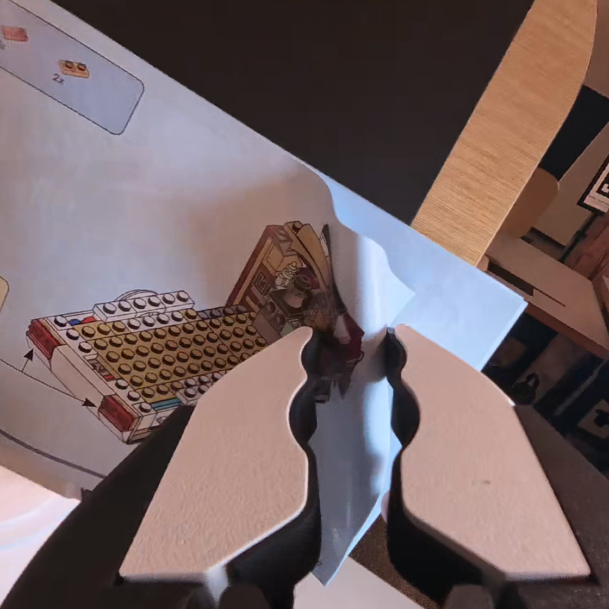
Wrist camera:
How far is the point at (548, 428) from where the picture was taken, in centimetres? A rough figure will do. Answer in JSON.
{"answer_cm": 8}
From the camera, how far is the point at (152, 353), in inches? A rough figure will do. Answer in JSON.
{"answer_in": 6}
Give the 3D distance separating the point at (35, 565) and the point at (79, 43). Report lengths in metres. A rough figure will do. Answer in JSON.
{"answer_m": 0.13}
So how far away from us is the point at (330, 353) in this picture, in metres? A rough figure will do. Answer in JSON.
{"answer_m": 0.13}
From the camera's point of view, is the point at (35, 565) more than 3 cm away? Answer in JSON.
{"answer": true}
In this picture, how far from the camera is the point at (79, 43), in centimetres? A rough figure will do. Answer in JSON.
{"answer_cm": 14}
